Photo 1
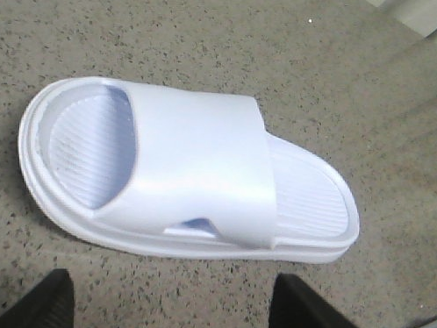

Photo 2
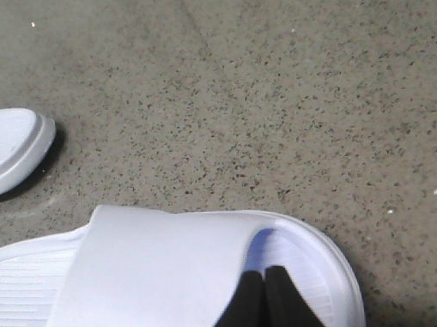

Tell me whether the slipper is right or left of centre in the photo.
left

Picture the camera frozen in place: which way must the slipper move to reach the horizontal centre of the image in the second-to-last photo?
right

